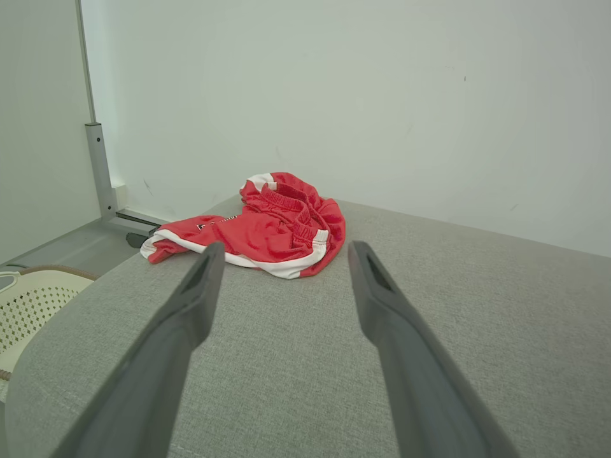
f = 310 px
What's the depth to pixel <34, 292>? -> 615 mm.
Give an estimate of the distance between pixel <7, 128> and pixel <398, 317>. -> 932 mm.
What's the depth of pixel <7, 128> in this frame? -> 640 mm.
I'm trying to tell which is farther from the camera, pixel <398, 317> or pixel <352, 174>. -> Pixel <352, 174>.
